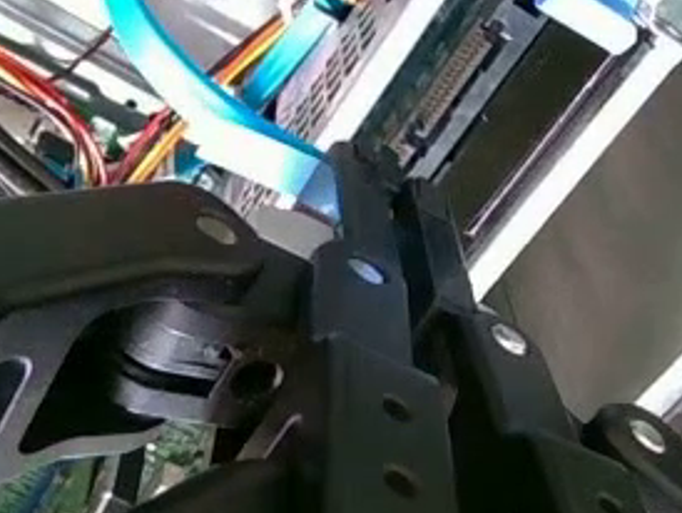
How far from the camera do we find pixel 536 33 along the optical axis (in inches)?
6.68

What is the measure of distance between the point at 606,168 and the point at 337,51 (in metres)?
0.117

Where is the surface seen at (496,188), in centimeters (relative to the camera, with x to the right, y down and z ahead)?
(2.9, -1.3, 18.6)

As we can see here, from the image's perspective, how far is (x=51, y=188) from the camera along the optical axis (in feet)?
0.867

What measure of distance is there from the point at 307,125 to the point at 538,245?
0.128 meters

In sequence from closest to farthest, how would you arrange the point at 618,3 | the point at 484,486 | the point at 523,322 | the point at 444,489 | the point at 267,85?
1. the point at 444,489
2. the point at 484,486
3. the point at 618,3
4. the point at 267,85
5. the point at 523,322

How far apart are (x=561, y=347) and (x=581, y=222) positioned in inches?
1.70

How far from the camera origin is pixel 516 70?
17.3 centimetres

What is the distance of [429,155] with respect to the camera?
0.597 feet

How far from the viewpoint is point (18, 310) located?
3.43 inches

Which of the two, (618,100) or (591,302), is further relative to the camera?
(591,302)

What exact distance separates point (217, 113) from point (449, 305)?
0.155 feet

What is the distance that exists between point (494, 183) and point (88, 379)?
99 millimetres

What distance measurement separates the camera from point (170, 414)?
0.364 feet

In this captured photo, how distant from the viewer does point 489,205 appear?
7.40 inches

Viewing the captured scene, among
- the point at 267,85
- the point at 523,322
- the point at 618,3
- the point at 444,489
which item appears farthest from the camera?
the point at 523,322

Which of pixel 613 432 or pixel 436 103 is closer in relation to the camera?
pixel 613 432

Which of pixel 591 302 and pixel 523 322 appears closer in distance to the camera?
pixel 591 302

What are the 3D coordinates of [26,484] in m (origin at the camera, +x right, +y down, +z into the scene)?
(-0.133, 0.096, 0.409)

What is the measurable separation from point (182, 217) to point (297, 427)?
3.2 centimetres

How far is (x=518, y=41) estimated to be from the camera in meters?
0.171

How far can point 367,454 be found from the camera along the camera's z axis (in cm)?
8.5

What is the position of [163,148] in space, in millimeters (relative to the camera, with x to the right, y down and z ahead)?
(-48, -29, 265)
